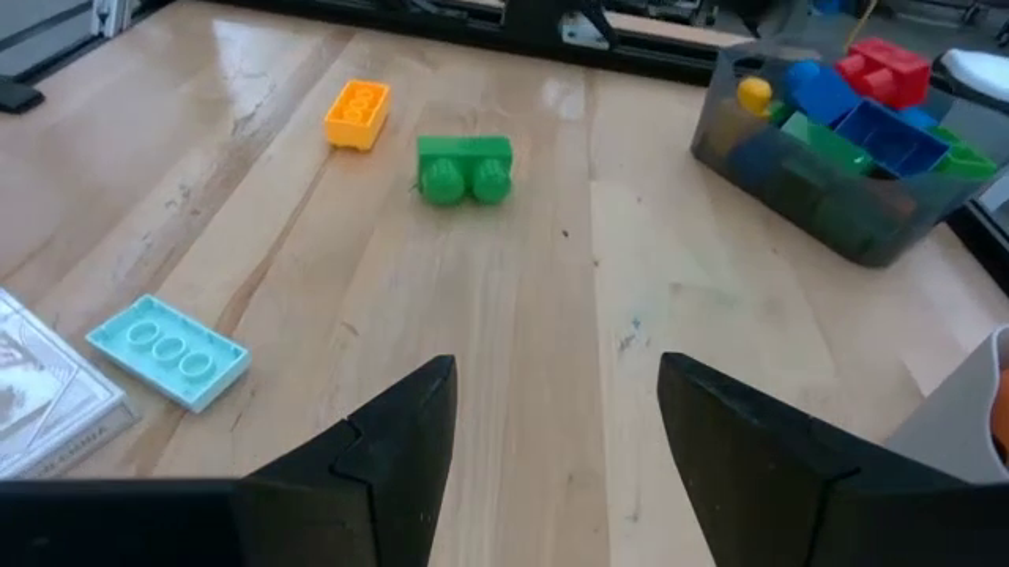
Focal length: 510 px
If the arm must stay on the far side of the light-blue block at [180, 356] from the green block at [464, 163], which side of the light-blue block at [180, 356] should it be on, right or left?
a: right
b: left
b: left
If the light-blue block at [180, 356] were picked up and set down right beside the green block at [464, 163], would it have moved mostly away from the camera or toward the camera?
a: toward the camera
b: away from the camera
b: away from the camera
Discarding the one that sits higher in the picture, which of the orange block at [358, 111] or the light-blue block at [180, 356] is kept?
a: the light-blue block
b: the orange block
a: the light-blue block
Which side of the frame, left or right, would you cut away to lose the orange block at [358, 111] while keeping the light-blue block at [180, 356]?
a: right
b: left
a: right
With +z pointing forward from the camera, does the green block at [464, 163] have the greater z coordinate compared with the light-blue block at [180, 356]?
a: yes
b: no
a: yes
